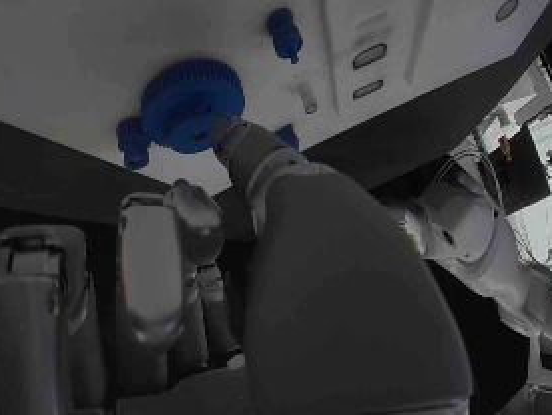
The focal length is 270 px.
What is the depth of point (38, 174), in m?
0.152
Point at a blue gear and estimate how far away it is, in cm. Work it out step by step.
Pixel: (184, 102)
Edge pixels: (155, 141), (226, 65)
Span in the image = √((226 - 155)² + (141 - 65)²) = 104 px
Physical span ≈ 5.3 cm
Distance = focal length · physical span / span in the image = 270 · 5.3 / 104 = 13.8 cm
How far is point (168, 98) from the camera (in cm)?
12.7
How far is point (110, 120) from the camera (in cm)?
14.0
